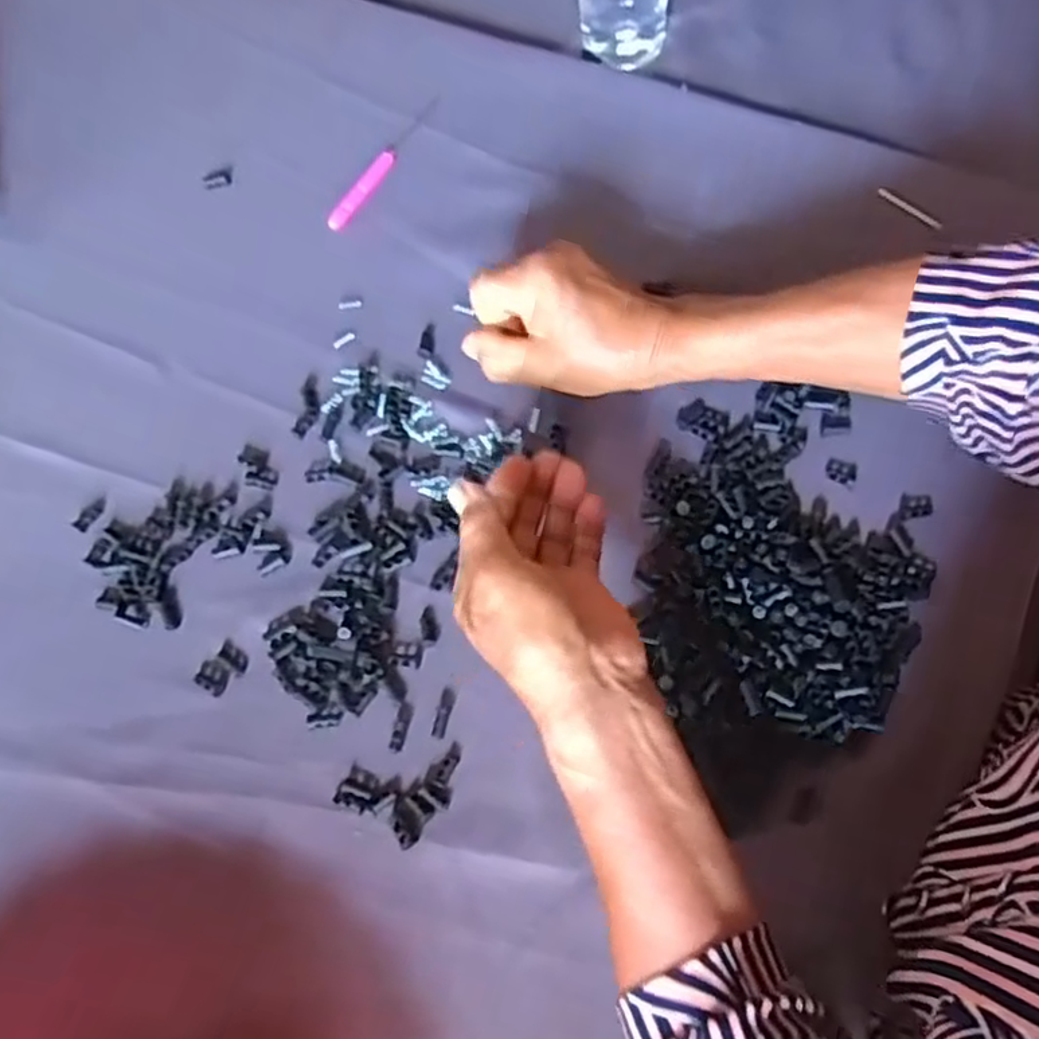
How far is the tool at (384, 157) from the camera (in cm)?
53.7
